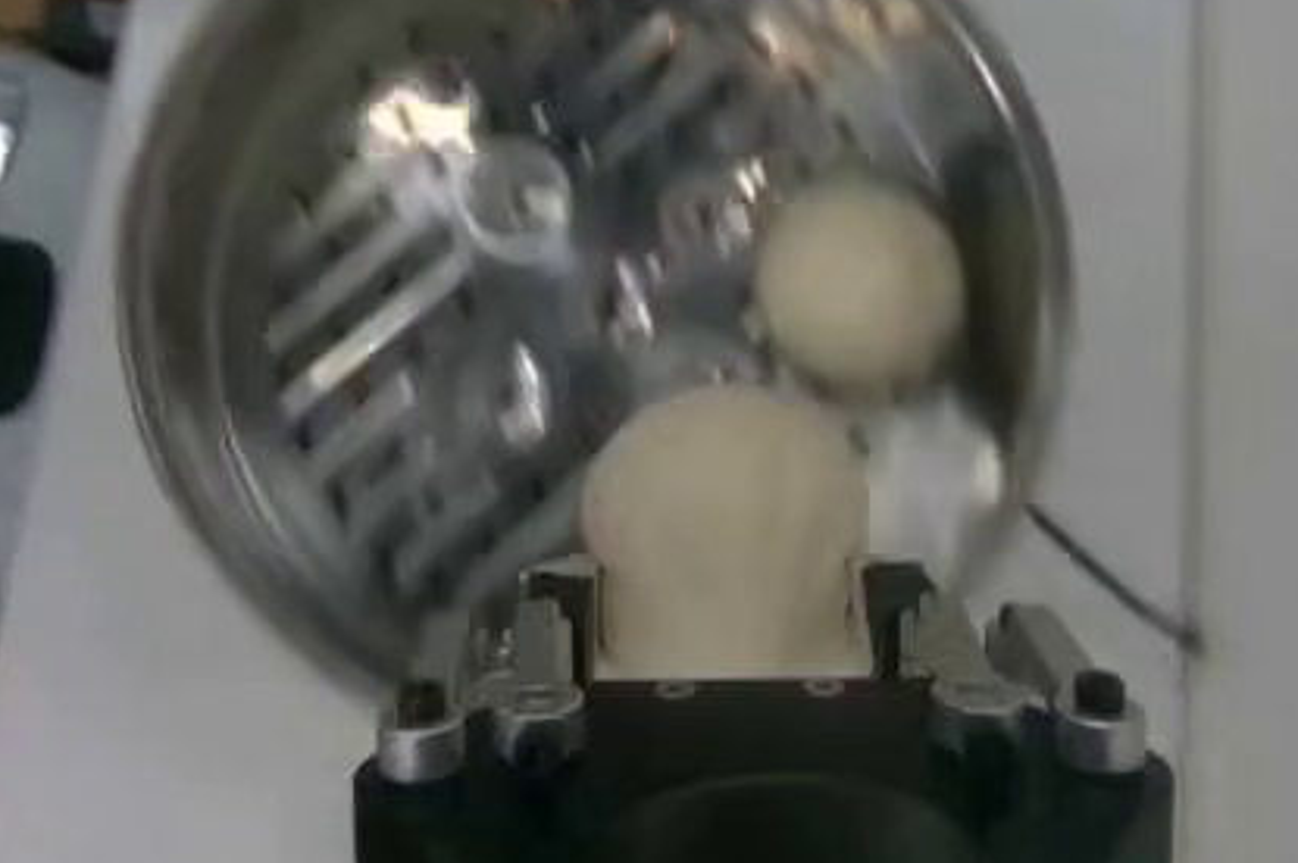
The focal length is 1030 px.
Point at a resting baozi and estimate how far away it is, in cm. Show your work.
Pixel: (855, 286)
Edges: (770, 229), (952, 344)
Size in the image = √((952 − 770)² + (344 − 229)²) = 215 px
True size ≈ 7.6 cm
Depth = focal length × true size / size in the image = 1030 × 7.6 / 215 = 36.4 cm
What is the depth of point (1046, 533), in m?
0.54
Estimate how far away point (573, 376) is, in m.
0.38
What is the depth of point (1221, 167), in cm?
58.2
